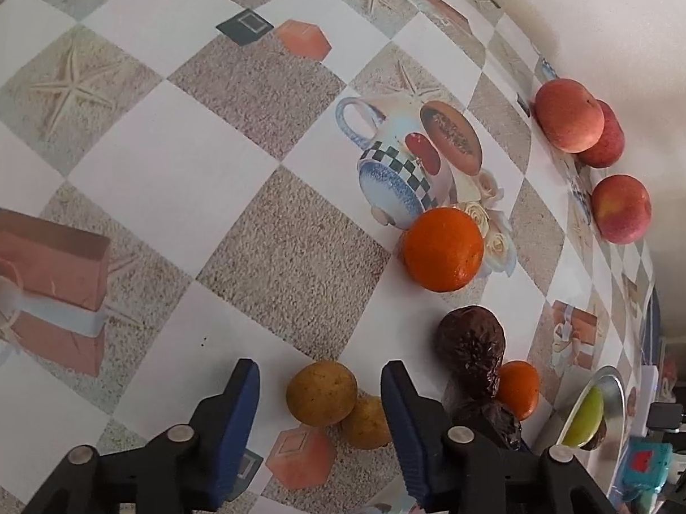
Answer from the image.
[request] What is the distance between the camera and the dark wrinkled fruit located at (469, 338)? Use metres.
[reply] I'd estimate 0.143 metres.
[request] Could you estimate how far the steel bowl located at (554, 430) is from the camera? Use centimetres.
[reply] Its depth is about 18.4 centimetres.
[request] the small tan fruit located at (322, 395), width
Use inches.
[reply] About 1.0 inches across.
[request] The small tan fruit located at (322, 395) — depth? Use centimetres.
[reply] Estimated at 11.5 centimetres.
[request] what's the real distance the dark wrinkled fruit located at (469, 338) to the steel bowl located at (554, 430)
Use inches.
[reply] I get 5.2 inches.
